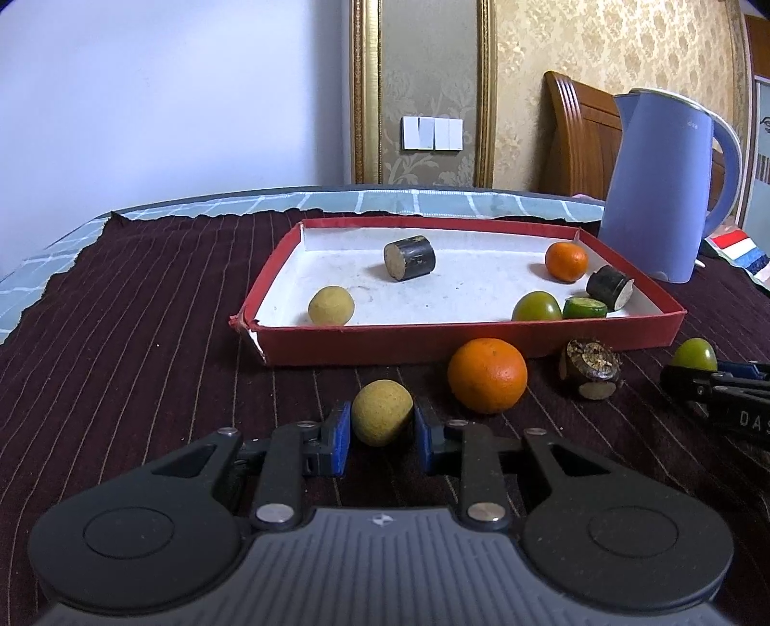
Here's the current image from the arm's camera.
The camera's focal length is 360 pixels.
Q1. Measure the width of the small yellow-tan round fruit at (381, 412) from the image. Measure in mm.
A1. I'd put it at 24mm.

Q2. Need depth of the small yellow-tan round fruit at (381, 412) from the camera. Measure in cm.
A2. Maybe 14.0cm.

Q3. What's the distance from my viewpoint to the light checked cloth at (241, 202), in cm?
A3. 58.0cm.

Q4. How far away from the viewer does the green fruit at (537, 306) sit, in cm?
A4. I'd estimate 21.9cm.

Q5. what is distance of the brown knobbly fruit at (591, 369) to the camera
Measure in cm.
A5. Its depth is about 18.3cm.

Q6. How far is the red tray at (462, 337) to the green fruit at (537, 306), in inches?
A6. Roughly 2.4in.

